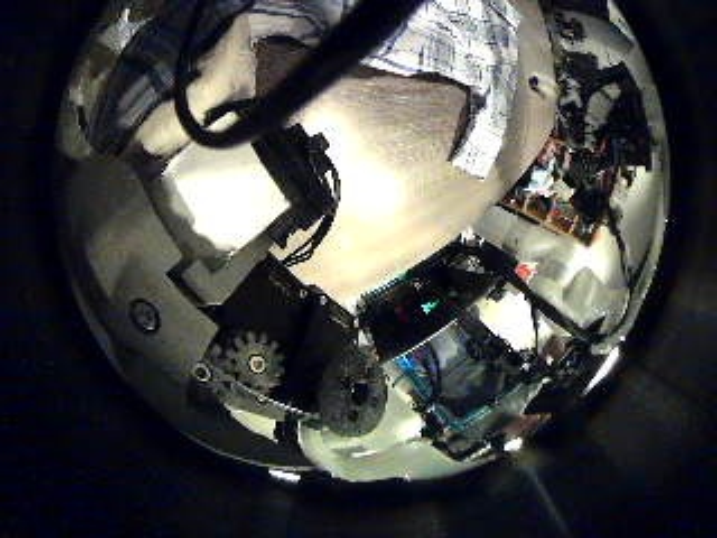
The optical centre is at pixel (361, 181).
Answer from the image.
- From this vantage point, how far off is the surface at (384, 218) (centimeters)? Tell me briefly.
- About 17 centimeters.
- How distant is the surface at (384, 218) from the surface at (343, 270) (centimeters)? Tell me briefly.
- Somewhere around 7 centimeters.
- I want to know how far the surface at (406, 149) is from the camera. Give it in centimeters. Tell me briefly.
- About 15 centimeters from the camera.
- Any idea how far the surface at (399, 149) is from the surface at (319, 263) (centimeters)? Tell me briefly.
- Looks like 14 centimeters.
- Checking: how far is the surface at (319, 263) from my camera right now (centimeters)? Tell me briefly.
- Approximately 16 centimeters.
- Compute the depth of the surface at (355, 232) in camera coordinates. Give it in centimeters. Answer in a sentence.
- It's about 16 centimeters away.
